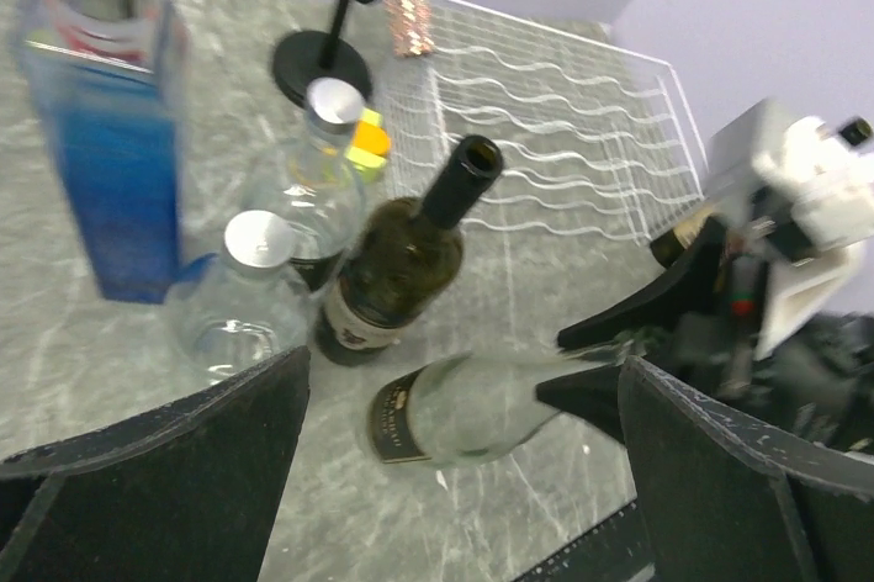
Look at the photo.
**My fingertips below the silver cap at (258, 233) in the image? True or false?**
true

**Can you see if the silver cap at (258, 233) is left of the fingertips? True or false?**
true

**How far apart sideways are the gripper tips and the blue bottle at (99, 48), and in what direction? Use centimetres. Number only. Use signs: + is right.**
-15.9

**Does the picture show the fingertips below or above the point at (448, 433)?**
above

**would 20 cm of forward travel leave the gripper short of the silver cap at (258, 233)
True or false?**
false

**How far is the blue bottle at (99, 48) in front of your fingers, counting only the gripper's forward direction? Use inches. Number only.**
5.6

